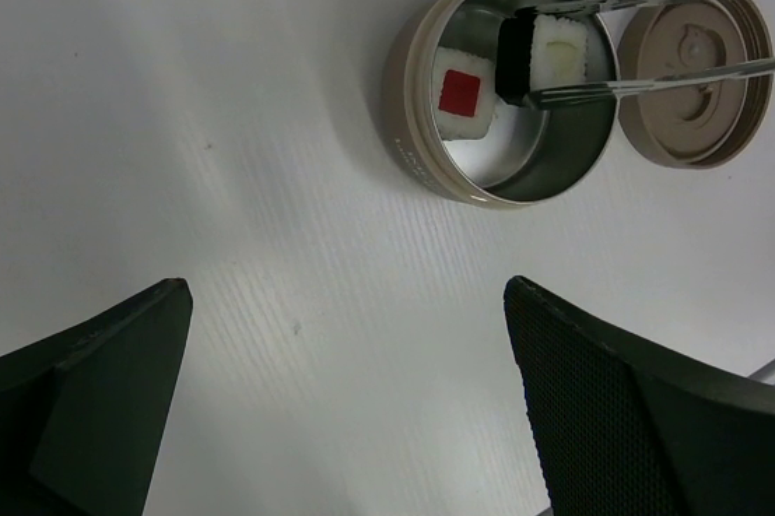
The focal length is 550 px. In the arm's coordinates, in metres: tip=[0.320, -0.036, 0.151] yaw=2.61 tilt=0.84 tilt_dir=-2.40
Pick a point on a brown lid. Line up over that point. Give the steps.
Brown lid: at (697, 126)
Spot straight below the gripper: (262, 241)
Offset right in the image ≈ 0.286 m
Offset up in the image ≈ 0.065 m
Image right, in the arm's axes = (cos(yaw), sin(yaw)) = (cos(2.61), sin(2.61)) = (-0.862, 0.507)
Image up, in the arm's axes = (-sin(yaw), cos(yaw)) = (-0.507, -0.862)
Move = offset right × image right + offset up × image up = 0.286 × (-0.862, 0.507) + 0.065 × (-0.507, -0.862) = (-0.279, 0.089) m
New position = tip + move = (0.320, -0.036) + (-0.279, 0.089) = (0.041, 0.053) m
Length of the move = √((-0.279)² + 0.089²) = 0.293 m
Lined up before the move (within 0.02 m)? 0.293 ≥ 0.02, so no
